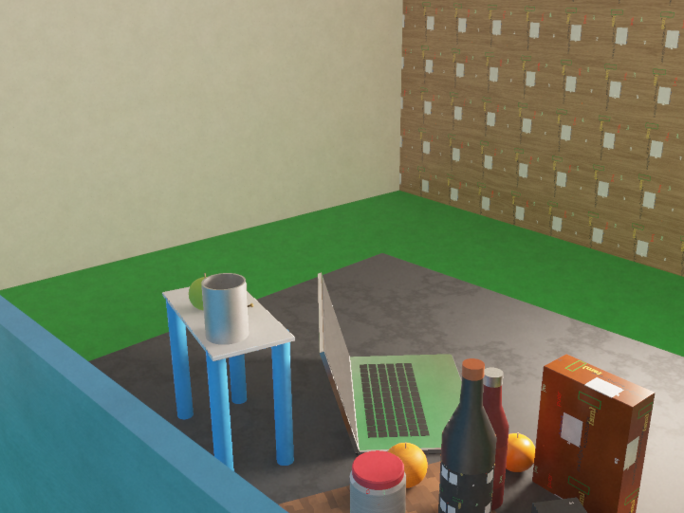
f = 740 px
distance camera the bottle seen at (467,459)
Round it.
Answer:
around 40 in
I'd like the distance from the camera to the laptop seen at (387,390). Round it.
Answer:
around 58 in
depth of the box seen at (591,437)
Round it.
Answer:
around 44 in
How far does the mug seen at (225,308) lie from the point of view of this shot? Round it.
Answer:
around 45 in
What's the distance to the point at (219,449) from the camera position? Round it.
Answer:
around 47 in
